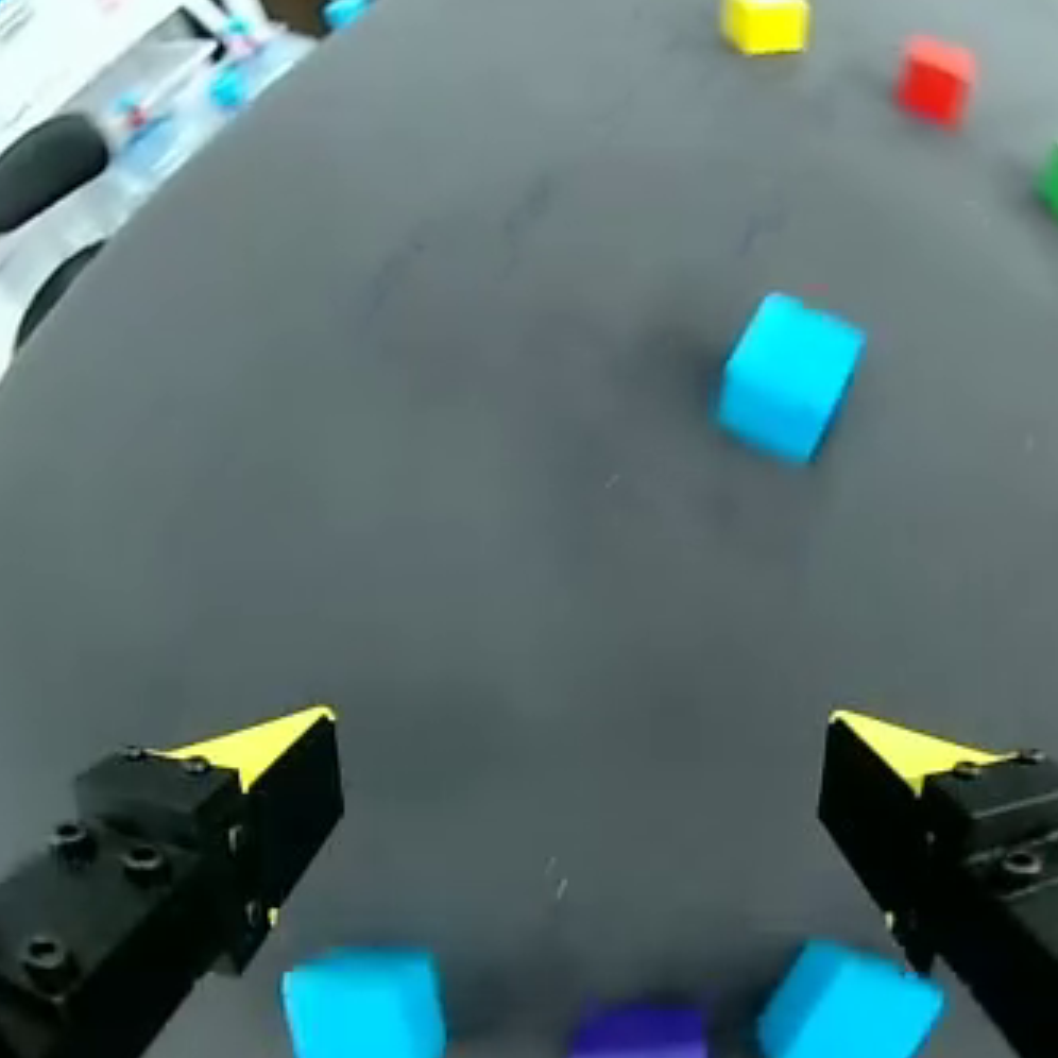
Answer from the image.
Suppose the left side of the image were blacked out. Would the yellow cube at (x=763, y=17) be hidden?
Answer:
No
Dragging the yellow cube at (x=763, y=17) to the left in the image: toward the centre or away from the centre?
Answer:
Toward the centre
